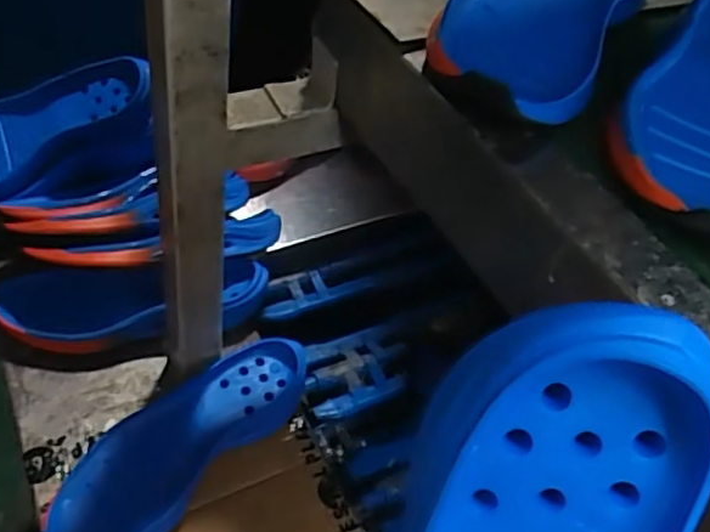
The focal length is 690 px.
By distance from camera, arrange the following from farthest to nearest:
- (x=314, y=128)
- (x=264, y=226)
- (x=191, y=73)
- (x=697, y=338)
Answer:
(x=264, y=226)
(x=314, y=128)
(x=191, y=73)
(x=697, y=338)

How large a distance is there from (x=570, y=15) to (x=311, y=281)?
0.494 metres

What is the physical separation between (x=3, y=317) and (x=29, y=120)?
0.729 ft

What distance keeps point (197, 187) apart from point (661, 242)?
0.307m

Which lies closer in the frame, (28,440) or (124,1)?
(28,440)

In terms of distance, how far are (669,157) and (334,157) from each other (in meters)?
0.603

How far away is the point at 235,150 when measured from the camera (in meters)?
0.477

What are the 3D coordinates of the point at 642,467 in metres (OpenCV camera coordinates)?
(0.086, 0.060, 0.210)

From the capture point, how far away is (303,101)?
494mm

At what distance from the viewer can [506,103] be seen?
337 mm

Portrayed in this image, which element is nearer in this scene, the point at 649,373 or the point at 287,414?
the point at 649,373

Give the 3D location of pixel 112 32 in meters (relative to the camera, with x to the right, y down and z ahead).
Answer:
(-0.504, -0.486, 1.421)

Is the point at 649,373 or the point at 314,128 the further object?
the point at 314,128

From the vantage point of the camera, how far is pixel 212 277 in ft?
1.837

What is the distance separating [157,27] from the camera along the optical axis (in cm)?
138.5

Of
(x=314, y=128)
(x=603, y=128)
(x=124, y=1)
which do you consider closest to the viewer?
(x=603, y=128)

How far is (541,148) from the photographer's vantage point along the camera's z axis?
35.9 cm

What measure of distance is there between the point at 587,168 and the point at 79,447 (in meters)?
0.494

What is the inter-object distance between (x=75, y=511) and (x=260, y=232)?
31.6 centimetres

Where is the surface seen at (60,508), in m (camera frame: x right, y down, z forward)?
(-0.235, 0.193, 0.553)

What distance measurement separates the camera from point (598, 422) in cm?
20.7

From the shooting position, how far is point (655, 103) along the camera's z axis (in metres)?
0.372

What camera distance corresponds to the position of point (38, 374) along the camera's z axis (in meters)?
0.658
